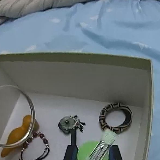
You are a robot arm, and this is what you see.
Along the viewing direction, how far away is the black hair stick at x=72, y=127? Measure in cm. 24.7cm
how far away is point x=83, y=49 from the black hair stick at x=72, y=127
Measure in cm. 18.6cm
Work out how far point x=114, y=37 is from point x=39, y=57. Measure in cm. 19.9cm
Find the real distance, not the image one, between point x=38, y=47 and point x=8, y=13. Measure in cm. 31.3cm
Measured from the camera, is point x=10, y=13 farther than point x=38, y=47? (Y/N) Y
Figure out whether point x=8, y=13 or point x=39, y=57 is nearer the camera. Point x=39, y=57
